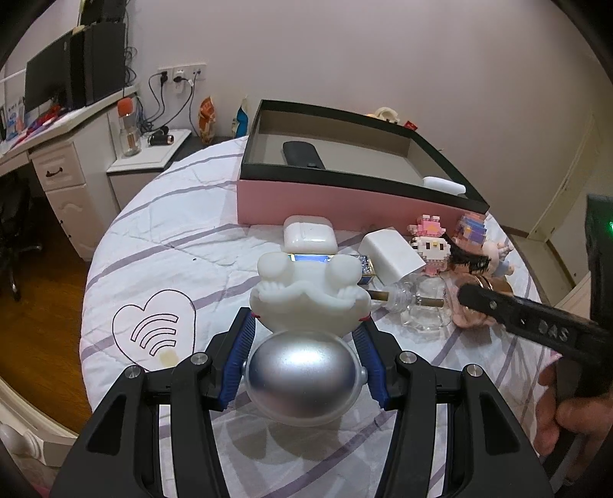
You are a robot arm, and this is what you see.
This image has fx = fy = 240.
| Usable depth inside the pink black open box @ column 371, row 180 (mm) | 52 |
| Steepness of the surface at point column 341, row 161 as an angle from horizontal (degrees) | 0 |
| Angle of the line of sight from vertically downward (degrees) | 44 |
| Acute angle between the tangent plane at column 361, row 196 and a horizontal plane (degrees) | 83 |
